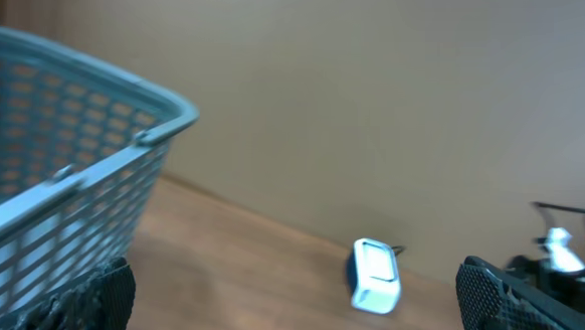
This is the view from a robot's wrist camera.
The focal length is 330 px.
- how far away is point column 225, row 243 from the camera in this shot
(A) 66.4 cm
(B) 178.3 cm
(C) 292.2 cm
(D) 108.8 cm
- A
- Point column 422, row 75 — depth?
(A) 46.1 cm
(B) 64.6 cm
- B
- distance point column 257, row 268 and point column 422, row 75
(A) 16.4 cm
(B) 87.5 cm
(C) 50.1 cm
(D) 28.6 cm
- C
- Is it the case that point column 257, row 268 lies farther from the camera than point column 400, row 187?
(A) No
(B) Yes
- A
